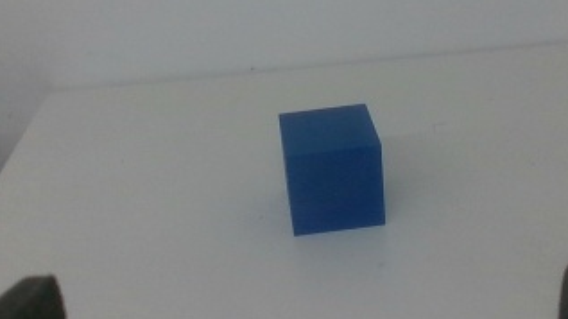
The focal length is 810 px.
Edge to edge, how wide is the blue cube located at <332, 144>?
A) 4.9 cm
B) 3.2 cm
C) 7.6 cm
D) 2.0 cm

A)

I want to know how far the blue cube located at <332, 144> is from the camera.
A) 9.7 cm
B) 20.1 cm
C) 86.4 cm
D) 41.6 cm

D)

